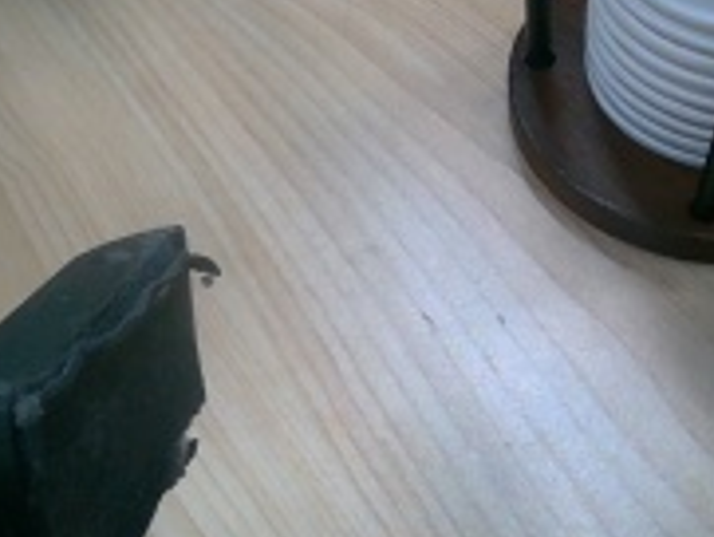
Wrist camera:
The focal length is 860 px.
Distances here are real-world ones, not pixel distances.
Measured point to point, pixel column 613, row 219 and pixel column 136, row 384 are 14.9 cm apart.
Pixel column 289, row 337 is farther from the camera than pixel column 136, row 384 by 12.7 cm.
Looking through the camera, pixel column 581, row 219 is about 21.3 cm away.
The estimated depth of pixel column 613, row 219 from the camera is 20.4 cm.
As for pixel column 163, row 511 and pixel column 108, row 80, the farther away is pixel column 108, row 80.
